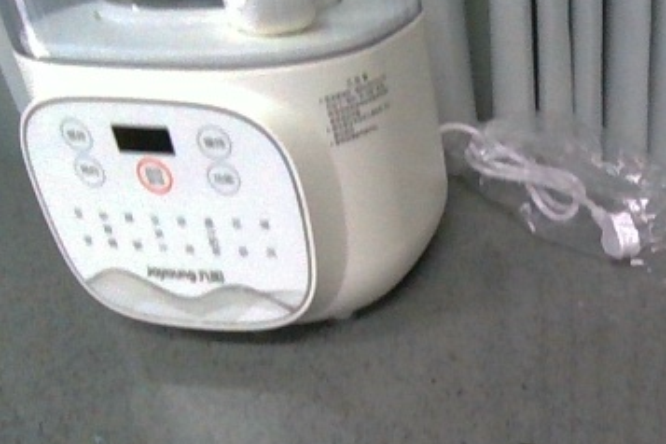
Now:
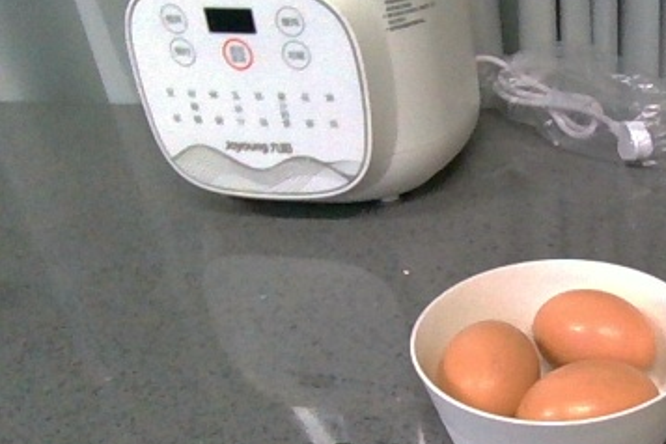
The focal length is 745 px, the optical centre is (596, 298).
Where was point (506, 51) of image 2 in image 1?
[479, 115]
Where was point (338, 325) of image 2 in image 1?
out of view
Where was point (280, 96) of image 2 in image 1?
[207, 221]
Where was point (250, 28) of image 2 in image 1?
[168, 149]
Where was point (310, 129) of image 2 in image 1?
[244, 257]
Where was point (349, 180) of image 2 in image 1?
[292, 310]
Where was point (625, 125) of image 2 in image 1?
[610, 218]
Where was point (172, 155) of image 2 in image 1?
[86, 278]
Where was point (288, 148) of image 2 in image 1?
[219, 276]
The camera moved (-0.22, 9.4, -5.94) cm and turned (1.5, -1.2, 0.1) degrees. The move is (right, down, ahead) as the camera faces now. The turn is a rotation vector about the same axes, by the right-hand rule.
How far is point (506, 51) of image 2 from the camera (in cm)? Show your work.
Match in image 1: (479, 115)
Lens distortion: small
Corrected for the turn = (479, 115) rotated by (-1.5, 1.2, -0.1) degrees = (495, 136)
Shift in y = 136 − 51 = 85 px
Pixels from centre = 136 − 298 = -162 px
Depth = (focal length × move down − pixels from centre × move ahead) ÷ shift = (745 × 9.4 − (-162) × (-5.94)) ÷ 85 = (7003 − 962.28) ÷ 85 = 6040.72 ÷ 85 = 71.1 cm
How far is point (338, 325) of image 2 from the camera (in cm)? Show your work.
Match in image 1: out of view, so can't triangulate
Estimated depth ≈ 39.4 cm
